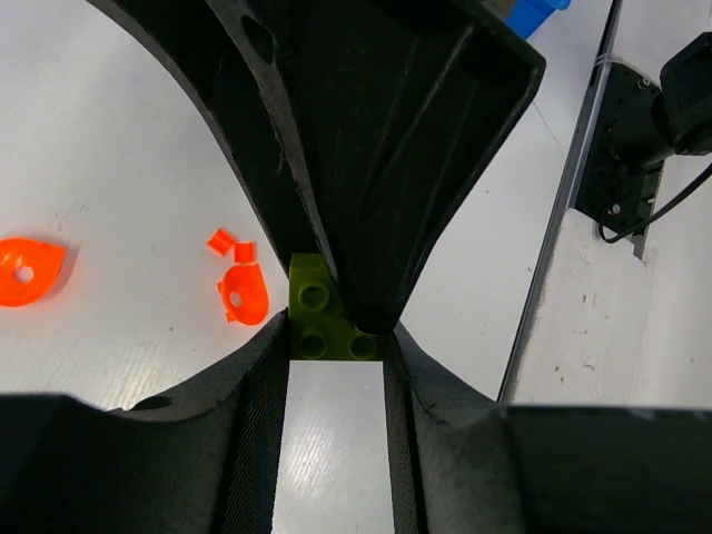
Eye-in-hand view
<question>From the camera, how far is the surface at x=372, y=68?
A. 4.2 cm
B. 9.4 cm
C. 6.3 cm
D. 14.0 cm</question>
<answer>B</answer>
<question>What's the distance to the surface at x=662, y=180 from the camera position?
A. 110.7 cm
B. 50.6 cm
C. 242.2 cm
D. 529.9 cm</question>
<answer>B</answer>
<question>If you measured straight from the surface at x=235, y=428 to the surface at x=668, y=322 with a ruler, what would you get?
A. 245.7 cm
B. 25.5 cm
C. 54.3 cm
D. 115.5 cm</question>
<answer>C</answer>
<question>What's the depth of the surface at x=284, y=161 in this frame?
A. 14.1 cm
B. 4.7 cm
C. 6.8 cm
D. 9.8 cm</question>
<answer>A</answer>
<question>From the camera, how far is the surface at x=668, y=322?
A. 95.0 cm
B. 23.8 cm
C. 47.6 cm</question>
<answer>C</answer>
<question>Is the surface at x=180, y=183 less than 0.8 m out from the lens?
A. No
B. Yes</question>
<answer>B</answer>
